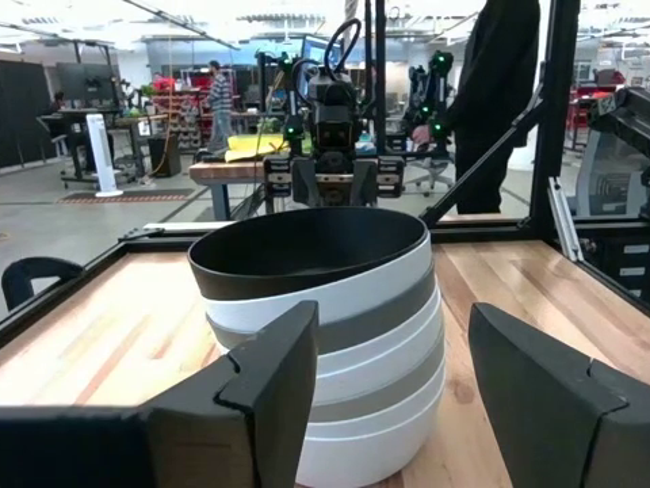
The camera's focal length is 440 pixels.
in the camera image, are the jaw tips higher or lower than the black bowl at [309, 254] lower
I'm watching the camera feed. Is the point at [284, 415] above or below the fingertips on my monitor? below
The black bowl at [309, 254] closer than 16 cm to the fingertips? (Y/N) N
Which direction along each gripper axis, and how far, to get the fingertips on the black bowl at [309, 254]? left 5.5 cm, down 7.4 cm and forward 24.4 cm
